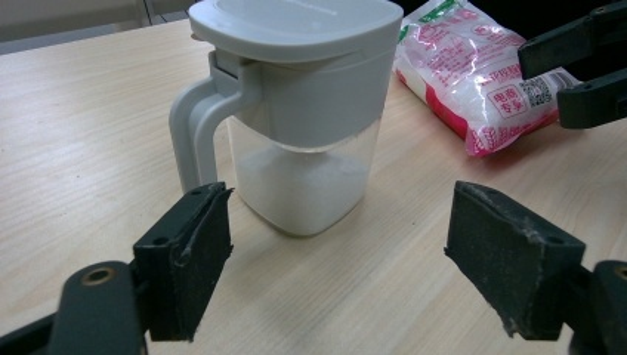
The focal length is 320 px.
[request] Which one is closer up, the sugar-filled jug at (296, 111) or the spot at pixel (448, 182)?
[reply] the sugar-filled jug at (296, 111)
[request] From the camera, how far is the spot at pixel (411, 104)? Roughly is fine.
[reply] approx. 31 cm
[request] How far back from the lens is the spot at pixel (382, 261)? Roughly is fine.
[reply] approx. 18 cm
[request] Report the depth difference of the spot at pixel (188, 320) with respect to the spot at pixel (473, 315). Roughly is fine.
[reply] approx. -9 cm
